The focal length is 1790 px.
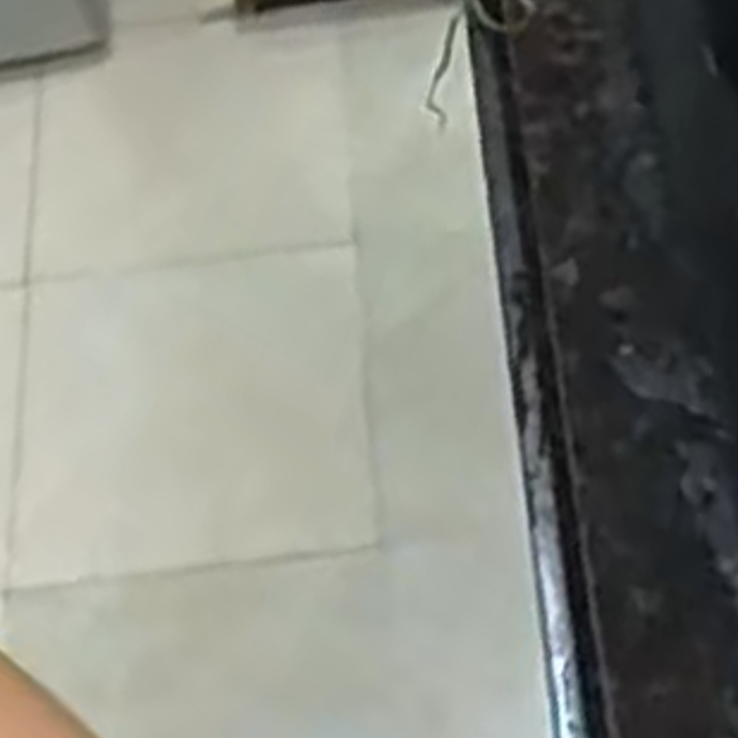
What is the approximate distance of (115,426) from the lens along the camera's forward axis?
1406 millimetres

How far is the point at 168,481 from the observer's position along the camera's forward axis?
1.368 metres

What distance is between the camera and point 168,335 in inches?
56.20

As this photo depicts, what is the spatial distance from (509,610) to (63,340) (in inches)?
17.06

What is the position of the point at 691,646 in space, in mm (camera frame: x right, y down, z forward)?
(92, 79, 514)

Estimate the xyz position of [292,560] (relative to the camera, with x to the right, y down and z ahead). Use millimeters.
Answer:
(-54, 137, 1319)

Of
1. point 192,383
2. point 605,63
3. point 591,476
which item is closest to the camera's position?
point 591,476

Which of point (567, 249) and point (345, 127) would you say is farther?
point (345, 127)

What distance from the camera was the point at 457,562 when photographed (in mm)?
1284

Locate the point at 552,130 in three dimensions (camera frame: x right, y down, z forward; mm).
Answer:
(63, -81, 604)

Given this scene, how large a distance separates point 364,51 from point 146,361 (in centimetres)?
33.4

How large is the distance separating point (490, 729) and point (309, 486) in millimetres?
230

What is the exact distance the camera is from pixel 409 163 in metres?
1.515

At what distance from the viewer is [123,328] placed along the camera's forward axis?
144.5 cm

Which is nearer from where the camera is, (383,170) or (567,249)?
(567,249)

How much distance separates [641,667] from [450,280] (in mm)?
999

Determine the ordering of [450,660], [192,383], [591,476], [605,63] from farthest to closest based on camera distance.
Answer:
1. [192,383]
2. [450,660]
3. [605,63]
4. [591,476]

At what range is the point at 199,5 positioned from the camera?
1602 mm

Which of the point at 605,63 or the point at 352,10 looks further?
the point at 352,10

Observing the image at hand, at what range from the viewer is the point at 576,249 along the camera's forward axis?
573mm

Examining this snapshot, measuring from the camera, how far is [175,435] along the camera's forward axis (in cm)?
138.8

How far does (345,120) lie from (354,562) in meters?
0.430

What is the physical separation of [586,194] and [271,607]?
2.558 ft
